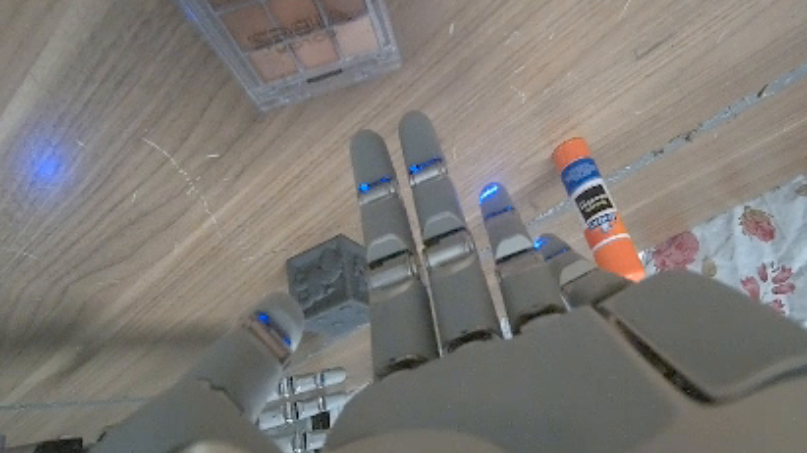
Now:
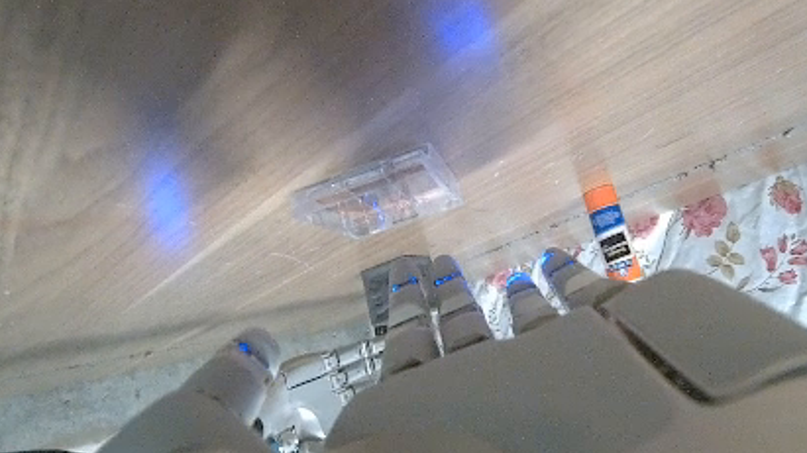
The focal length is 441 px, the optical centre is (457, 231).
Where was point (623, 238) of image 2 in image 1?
[602, 193]
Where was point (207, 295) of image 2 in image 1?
[58, 246]
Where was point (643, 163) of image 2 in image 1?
[618, 96]
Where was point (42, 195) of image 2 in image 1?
out of view
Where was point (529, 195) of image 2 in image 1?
[490, 118]
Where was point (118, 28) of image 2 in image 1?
out of view
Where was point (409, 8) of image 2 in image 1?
out of view
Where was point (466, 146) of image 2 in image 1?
out of view
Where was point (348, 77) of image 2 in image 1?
out of view
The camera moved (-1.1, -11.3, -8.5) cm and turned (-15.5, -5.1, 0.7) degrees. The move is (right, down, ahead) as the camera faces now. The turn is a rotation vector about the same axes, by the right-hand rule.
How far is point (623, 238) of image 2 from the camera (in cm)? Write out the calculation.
Match in image 1: (602, 193)
Lens distortion: small
Corrected for the turn = (602, 193) rotated by (15.5, 5.1, -0.7) degrees = (657, 61)
Parallax in y = 61 - 238 = -177 px
Pixels from centre = 61 - 231 = -170 px
Depth = (focal length * move down - pixels from centre * move ahead) / parallax = (441 * (-11.3) - (-170) * (-8.5)) / (-177) = (-4983.3 - 1445) / (-177) = -6428.3 / (-177) = 36.3 cm
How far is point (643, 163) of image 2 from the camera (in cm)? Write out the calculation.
Match in image 1: (618, 96)
Lens distortion: small, but non-square pixels can throw off triangulation
Depth: about 34.1 cm
